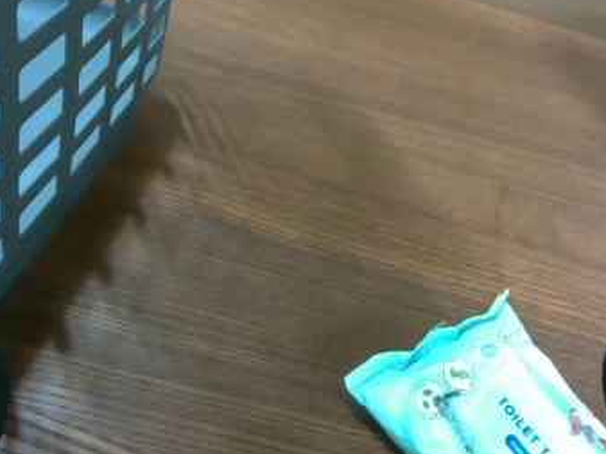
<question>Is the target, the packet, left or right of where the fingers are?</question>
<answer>right</answer>
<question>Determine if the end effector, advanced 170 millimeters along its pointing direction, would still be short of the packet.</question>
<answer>no</answer>
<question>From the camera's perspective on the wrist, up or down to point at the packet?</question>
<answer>down</answer>
